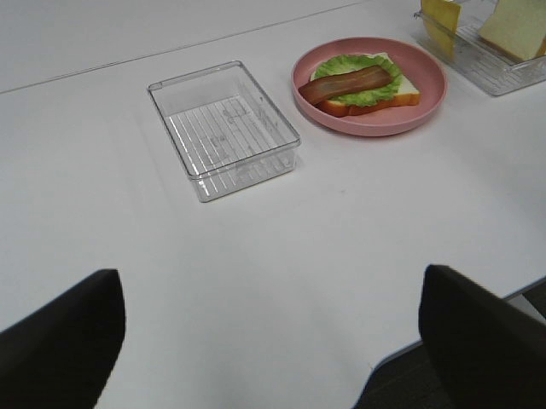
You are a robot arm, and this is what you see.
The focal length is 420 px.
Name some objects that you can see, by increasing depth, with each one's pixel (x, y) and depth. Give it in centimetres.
1. clear plastic basket: [228, 136], 55.3 cm
2. bacon strip: [319, 89], 56.1 cm
3. bread slice: [407, 95], 56.2 cm
4. clear plastic basket: [487, 67], 57.8 cm
5. pink plate: [424, 72], 60.1 cm
6. green lettuce leaf: [340, 64], 60.5 cm
7. bread slice: [517, 28], 62.5 cm

